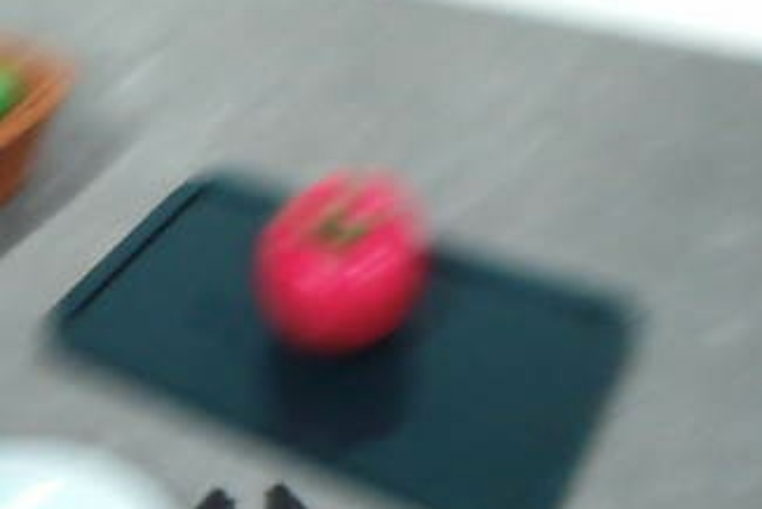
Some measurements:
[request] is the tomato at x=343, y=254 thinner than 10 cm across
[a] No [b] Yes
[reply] b
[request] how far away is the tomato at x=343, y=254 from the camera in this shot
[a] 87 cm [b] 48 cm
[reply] b
